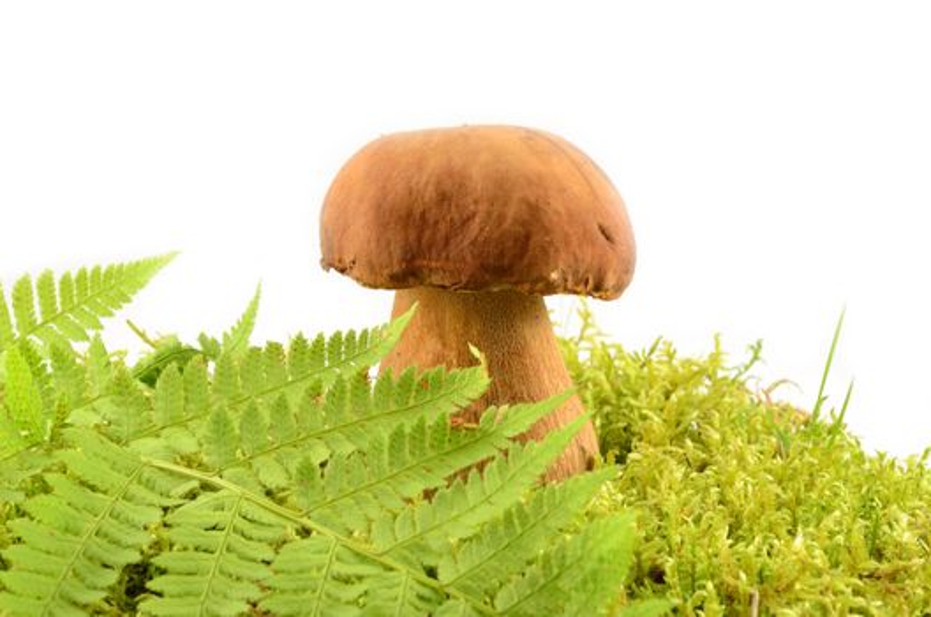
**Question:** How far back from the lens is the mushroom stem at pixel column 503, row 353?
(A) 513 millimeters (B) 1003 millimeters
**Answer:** A

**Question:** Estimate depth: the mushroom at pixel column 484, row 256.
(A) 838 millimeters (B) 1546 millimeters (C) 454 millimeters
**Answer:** C

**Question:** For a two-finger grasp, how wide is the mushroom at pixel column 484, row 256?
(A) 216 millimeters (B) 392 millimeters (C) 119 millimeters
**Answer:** C

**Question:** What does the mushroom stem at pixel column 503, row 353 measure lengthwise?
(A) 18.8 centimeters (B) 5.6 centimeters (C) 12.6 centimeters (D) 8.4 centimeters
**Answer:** D

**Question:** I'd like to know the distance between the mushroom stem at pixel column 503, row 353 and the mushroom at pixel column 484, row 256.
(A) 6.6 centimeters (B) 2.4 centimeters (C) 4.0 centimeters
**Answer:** A

